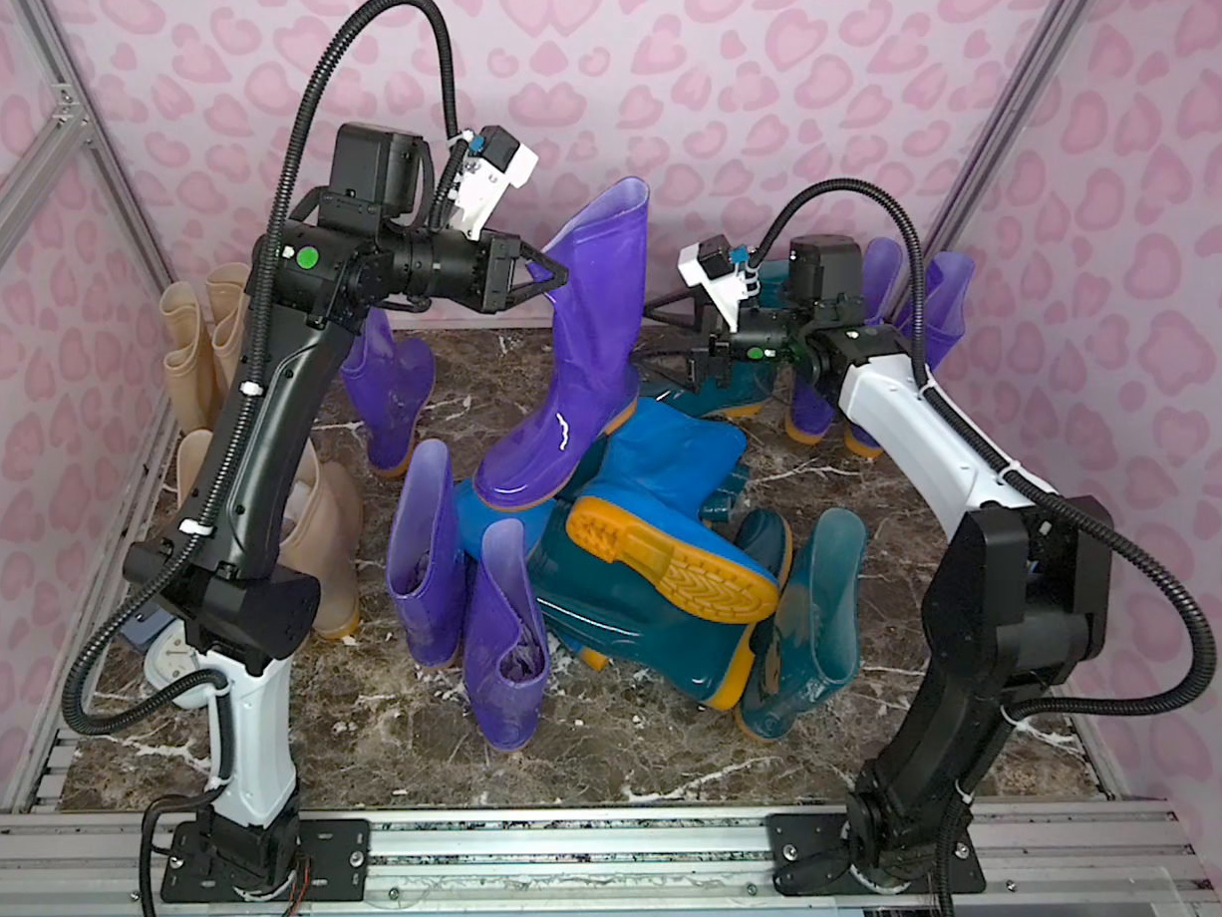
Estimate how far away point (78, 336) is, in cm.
99.2
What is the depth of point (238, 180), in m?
1.060
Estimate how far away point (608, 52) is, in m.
0.940
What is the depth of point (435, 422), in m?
1.113
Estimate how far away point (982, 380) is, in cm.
107.4
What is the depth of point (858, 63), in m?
0.944
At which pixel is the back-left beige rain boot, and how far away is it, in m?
(189, 362), 0.838 m
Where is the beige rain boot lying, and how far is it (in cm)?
(193, 446), 76.7 cm
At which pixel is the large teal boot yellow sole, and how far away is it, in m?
(603, 615), 0.826 m
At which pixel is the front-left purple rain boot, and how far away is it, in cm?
(427, 575), 66.5 cm
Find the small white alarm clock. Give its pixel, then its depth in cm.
(170, 652), 86.7 cm
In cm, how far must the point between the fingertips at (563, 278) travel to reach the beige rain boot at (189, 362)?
44.4
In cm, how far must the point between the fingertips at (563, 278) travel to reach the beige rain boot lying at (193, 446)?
41.5
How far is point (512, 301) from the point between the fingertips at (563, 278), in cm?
6.5
